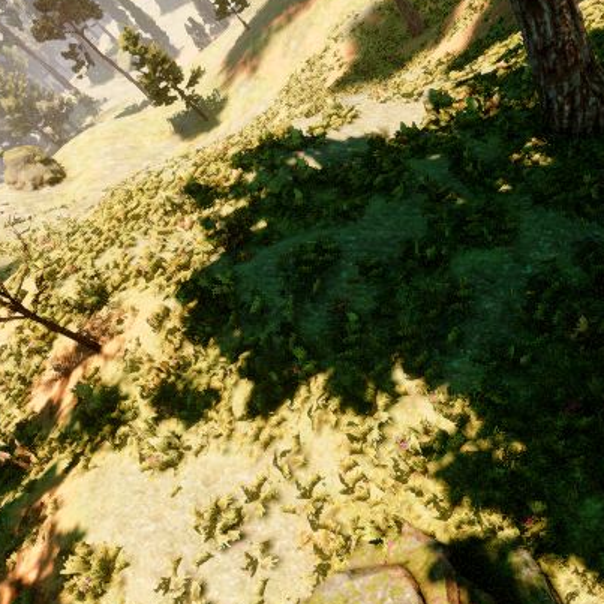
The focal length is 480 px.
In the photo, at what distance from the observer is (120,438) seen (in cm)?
821

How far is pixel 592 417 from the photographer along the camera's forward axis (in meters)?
5.41

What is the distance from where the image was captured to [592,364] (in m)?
6.15

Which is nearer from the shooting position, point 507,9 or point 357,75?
point 507,9

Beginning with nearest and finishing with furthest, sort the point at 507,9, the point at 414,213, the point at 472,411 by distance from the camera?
the point at 472,411 → the point at 414,213 → the point at 507,9

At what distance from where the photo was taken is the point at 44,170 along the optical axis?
39742 mm

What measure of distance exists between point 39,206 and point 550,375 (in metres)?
38.9

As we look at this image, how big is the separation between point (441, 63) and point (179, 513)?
2301 cm

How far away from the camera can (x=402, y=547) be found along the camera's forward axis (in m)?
5.44

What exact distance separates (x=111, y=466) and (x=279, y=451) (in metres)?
2.98

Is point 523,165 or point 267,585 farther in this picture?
point 523,165

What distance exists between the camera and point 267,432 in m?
7.08

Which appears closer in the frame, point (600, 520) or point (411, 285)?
point (600, 520)

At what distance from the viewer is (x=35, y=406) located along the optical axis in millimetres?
10287

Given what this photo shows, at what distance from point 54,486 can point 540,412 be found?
306 inches

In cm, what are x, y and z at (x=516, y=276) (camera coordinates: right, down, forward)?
(342, -39, 759)

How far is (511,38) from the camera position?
16.9 meters

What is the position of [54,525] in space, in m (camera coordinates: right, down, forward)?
(-3.84, 3.49, 7.33)

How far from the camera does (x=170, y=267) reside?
34.9 ft

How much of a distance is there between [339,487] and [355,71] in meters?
30.8

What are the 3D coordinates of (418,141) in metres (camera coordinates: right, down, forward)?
(2.70, -3.64, 11.25)

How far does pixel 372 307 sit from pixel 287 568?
413 cm

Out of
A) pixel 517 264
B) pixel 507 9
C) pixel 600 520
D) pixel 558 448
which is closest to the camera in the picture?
pixel 600 520
